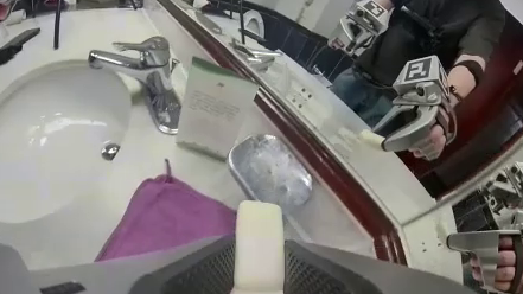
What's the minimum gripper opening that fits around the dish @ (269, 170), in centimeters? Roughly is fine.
10 cm
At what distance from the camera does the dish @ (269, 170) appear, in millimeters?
Close to 213 mm.
